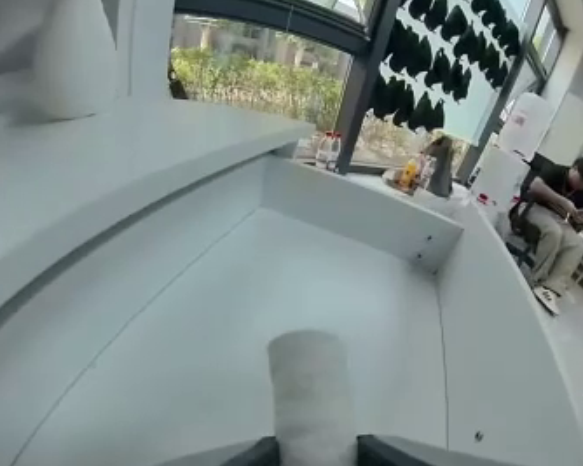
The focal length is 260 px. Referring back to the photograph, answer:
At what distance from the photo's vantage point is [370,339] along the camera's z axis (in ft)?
0.766

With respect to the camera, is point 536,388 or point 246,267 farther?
point 246,267

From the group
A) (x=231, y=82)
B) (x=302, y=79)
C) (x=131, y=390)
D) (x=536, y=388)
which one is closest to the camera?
(x=536, y=388)

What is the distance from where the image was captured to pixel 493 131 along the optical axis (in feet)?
7.022

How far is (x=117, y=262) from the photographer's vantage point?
17.8cm

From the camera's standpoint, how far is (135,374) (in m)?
0.164

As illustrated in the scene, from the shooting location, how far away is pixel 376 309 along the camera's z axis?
0.271 m

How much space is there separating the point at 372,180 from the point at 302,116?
55.7 centimetres

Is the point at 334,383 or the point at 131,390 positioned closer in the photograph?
the point at 334,383

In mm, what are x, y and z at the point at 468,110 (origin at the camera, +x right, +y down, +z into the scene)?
(1394, -1085, 1925)

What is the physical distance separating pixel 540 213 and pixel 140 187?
8.588ft

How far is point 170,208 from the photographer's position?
0.223 meters

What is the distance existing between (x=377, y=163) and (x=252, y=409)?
1.813 meters

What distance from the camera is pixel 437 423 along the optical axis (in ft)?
0.529

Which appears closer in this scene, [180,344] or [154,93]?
[180,344]

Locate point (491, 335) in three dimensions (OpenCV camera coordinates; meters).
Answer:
(0.162, 0.074, 0.167)

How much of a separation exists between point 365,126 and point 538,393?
1647mm

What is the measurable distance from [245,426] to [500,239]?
293mm

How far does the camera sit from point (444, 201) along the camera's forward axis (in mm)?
1761

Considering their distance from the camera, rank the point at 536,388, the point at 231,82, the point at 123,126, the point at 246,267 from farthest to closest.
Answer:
the point at 231,82
the point at 246,267
the point at 123,126
the point at 536,388

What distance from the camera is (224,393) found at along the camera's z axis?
165 millimetres

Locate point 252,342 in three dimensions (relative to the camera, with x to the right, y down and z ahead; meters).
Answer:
(-0.035, 0.092, 0.209)

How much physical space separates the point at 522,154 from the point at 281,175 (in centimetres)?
215.9
